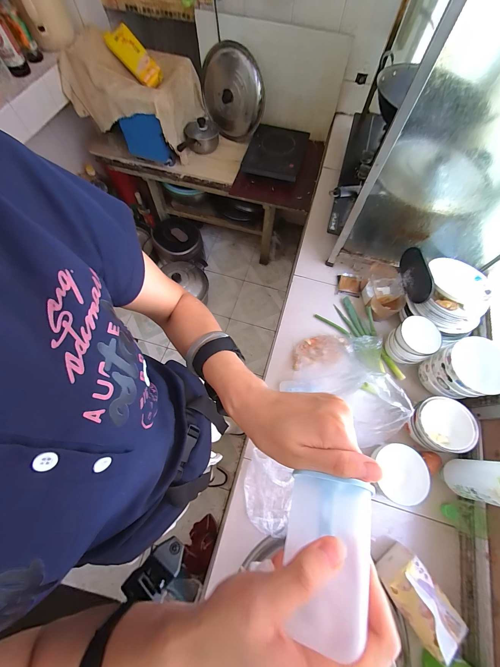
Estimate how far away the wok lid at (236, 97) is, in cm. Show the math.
Edges: (223, 40), (241, 141)
Actual span ≈ 50.5 cm
Apparent span = √((241 - 223)² + (141 - 40)²) = 103 px
Focal length ≈ 260 px
Depth = focal length × actual span / apparent span = 260 × 50.5 / 103 = 127.5 cm
